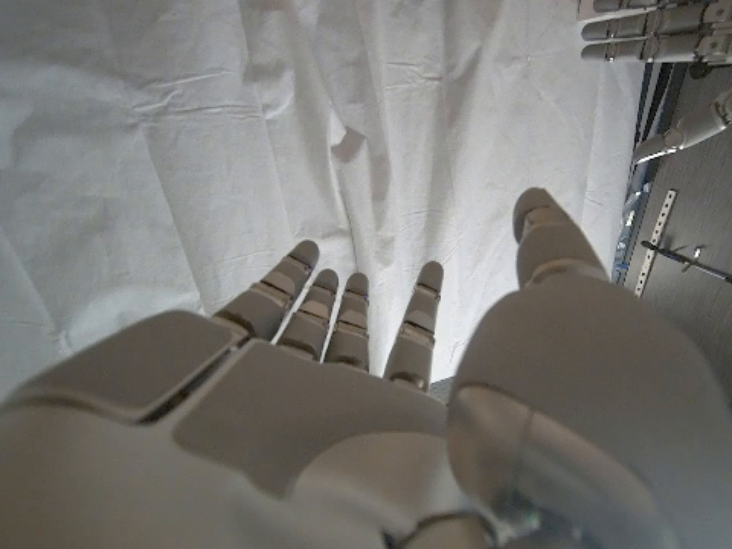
Prompt: From this vantage point, how far off is point (484,43)?
Response: 65.5 cm or so.

Prompt: Hey, which is nearer the camera, point (127,209) or point (394,266)?
Response: Point (127,209) is closer.

Prompt: Taking point (92,203) as the reference, how far behind it is point (464,83) in depth?
Response: Depth difference is 9.6 cm.

Prompt: depth from camera for point (113,299)
Response: It's 63.2 cm away.

